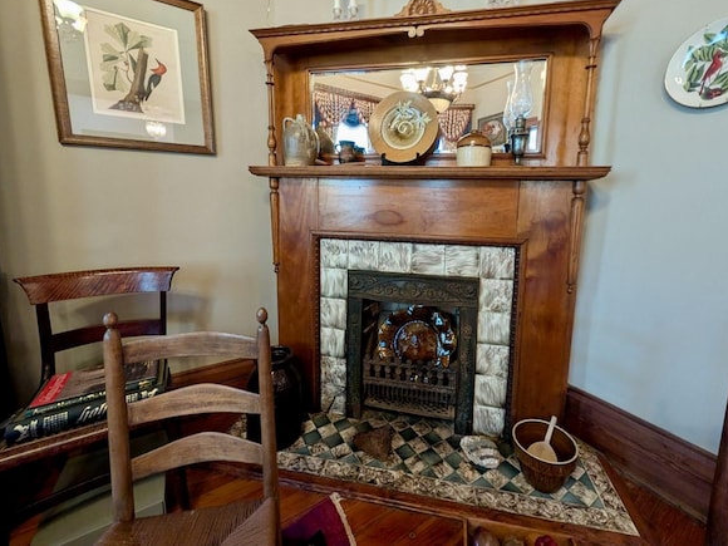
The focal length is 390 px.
true distance the oval decorative plate on wall @ <724, 60> to the wooden fireplace mantel @ <444, 186> (feet): 3.5
estimated depth of the oval decorative plate on wall @ <724, 60> (feet): 4.4
measured depth of the wooden fireplace mantel @ <444, 186> (feet): 5.4
spatial distance the cast iron fireplace insert @ <407, 373> to the spot at <453, 190> (feet): 2.9
